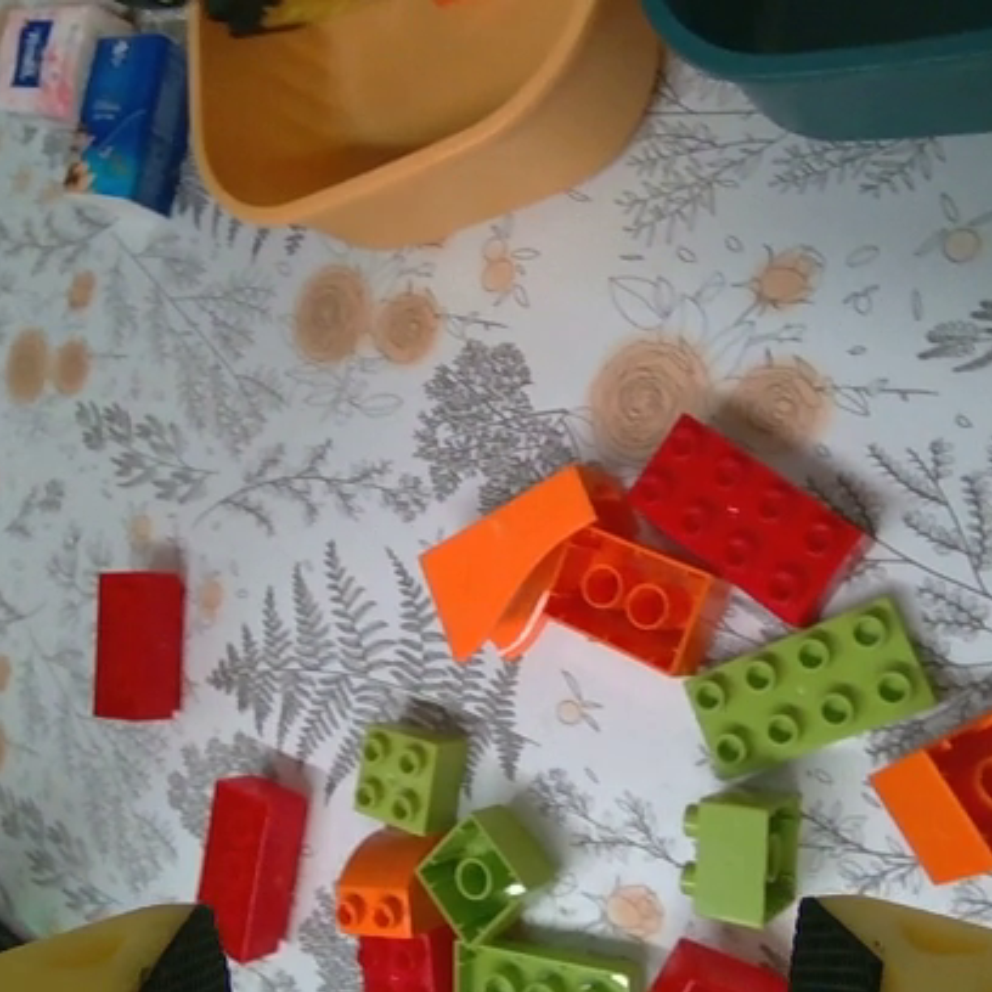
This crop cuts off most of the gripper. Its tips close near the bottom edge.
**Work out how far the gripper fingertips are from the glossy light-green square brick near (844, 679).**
approx. 7.4 in

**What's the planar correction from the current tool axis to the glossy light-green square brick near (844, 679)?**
right 3.7 in, down 2.4 in

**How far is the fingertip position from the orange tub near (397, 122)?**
approx. 13.6 in

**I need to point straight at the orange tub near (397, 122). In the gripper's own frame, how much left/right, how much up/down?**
left 1.5 in, up 3.1 in

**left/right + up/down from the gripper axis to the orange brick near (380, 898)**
left 1.5 in, down 6.1 in

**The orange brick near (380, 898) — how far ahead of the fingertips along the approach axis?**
approx. 6.7 in

